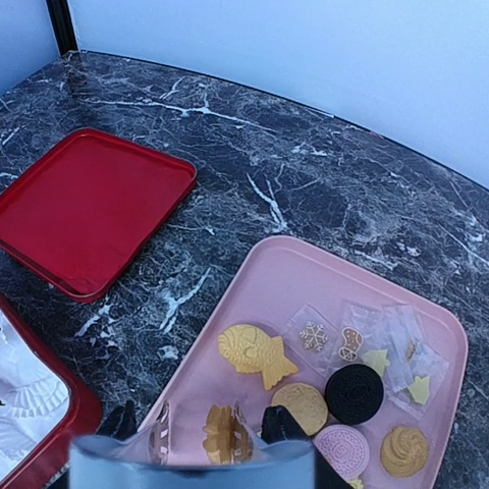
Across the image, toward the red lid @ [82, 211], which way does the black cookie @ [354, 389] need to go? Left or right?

Left

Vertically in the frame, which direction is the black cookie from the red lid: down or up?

Down

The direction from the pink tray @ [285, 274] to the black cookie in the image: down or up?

Down

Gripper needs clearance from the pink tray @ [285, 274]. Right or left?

Left

